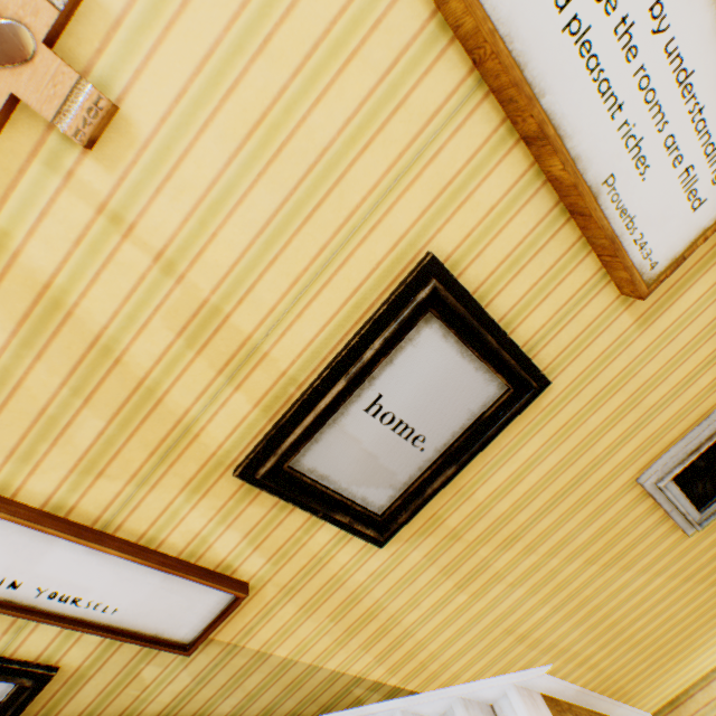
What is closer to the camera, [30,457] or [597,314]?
[30,457]

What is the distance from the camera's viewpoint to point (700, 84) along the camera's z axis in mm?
1027

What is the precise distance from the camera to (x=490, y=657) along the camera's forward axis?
7.36 ft

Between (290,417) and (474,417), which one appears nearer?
(290,417)

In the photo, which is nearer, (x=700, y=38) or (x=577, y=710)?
(x=700, y=38)

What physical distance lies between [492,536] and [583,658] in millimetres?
1749

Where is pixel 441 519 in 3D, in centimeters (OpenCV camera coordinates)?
(38, 74, 164)

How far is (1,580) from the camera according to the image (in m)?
1.21

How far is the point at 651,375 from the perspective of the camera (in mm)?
1584

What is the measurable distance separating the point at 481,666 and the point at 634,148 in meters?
2.84

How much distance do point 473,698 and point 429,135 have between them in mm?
3261

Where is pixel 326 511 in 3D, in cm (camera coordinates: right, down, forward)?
(-12, 59, 138)

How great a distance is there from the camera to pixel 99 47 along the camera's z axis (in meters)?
0.79

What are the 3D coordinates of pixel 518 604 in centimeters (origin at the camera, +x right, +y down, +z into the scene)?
(93, 143, 208)

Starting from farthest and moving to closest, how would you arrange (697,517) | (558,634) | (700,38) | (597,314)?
1. (558,634)
2. (697,517)
3. (597,314)
4. (700,38)

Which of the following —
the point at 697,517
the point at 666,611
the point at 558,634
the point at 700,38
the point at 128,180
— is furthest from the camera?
the point at 666,611

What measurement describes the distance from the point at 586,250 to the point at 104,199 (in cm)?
149

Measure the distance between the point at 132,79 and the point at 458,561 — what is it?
2.17 m

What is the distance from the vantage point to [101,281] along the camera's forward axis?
3.16 feet

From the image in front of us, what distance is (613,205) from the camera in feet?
3.66

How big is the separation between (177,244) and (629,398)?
74.4 inches

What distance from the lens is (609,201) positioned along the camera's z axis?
111cm

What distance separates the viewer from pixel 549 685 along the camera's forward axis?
2.58 metres
